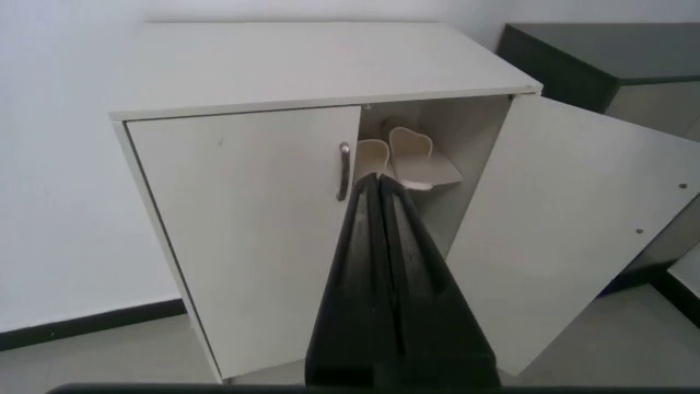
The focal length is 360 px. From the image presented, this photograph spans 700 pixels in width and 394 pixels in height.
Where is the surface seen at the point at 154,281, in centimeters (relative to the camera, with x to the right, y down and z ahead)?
(-53.1, 22.1, 98.8)

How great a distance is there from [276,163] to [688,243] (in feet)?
5.01

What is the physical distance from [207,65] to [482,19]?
60.3cm

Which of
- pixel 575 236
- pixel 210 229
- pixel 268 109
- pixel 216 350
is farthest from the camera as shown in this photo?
pixel 216 350

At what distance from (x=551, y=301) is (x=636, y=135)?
0.37 m

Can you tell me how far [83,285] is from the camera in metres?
0.92

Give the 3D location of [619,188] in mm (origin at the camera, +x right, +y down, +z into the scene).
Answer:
(417, -20, 537)

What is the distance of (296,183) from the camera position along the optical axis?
1.655ft

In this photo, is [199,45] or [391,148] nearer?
[199,45]

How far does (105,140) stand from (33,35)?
19.7 cm

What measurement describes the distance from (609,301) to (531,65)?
104.5cm

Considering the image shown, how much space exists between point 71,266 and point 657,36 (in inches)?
58.29

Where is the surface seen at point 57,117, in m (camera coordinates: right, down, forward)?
(-0.525, -0.154, 0.646)

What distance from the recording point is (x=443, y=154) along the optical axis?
0.79 meters

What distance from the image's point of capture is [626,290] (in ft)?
4.40

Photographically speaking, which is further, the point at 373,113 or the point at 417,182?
the point at 373,113

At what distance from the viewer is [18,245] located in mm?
792

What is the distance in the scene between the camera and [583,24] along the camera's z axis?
83.0 cm

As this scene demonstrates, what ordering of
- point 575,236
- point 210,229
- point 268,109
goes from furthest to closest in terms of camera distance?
1. point 575,236
2. point 210,229
3. point 268,109

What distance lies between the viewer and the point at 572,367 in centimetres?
113.1

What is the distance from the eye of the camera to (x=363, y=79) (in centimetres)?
47.7

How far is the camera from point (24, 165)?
686 millimetres

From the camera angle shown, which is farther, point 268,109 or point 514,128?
point 514,128
